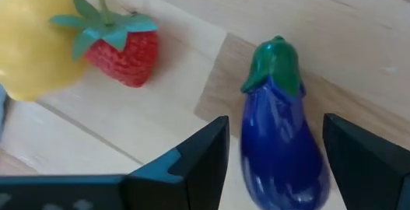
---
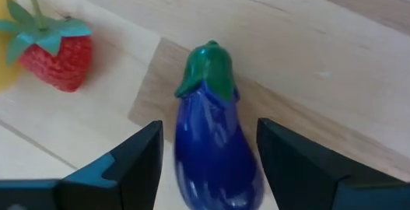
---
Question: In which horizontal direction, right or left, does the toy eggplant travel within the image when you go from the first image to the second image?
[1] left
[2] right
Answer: [1] left

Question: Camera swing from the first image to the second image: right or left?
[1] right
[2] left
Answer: [1] right

